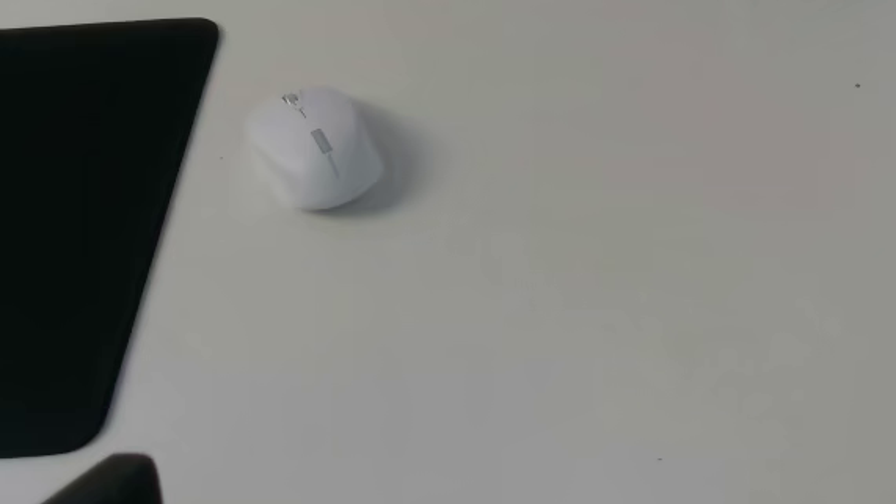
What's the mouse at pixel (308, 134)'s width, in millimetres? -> 56 millimetres
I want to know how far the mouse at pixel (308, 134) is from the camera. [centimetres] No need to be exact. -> Maybe 49 centimetres.
